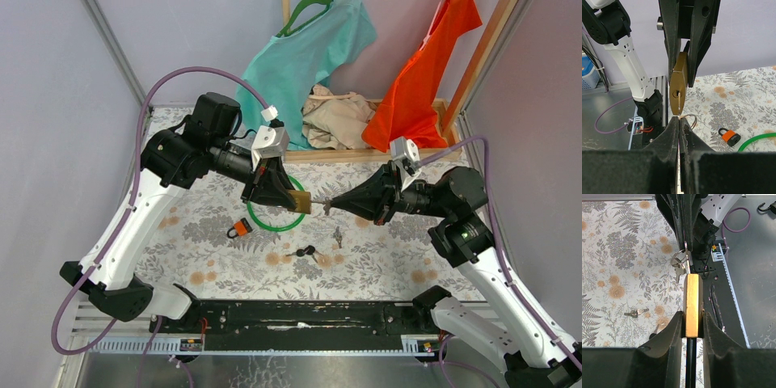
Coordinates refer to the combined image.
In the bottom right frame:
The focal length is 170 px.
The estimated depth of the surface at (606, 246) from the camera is 60 cm.
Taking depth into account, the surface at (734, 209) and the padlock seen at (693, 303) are 70 cm apart.
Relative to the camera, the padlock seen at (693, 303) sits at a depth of 12 cm.
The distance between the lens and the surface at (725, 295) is 56 cm.
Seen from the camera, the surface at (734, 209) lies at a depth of 69 cm.
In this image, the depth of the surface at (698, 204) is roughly 20 cm.
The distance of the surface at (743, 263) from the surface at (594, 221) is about 55 cm.
